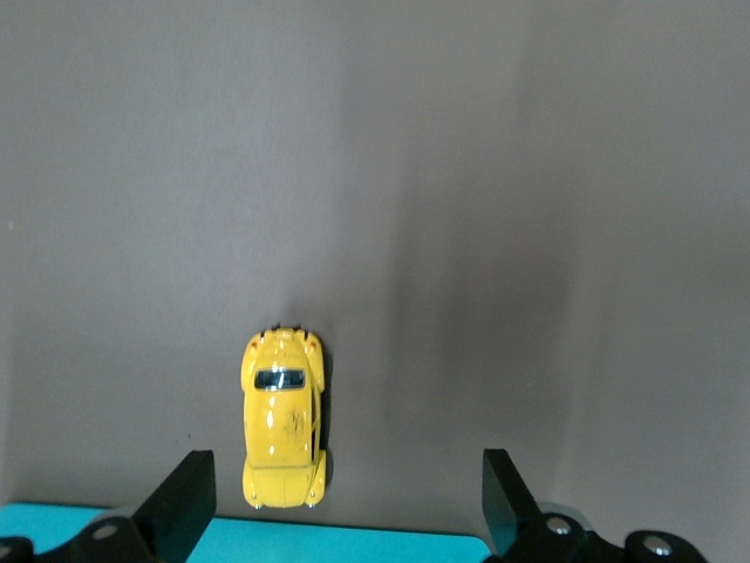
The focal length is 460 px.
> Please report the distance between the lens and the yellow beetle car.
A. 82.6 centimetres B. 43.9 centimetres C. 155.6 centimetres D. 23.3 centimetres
D
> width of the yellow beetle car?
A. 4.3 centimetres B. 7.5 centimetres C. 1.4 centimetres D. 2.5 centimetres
A
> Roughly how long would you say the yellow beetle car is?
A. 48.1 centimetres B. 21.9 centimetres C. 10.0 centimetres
C
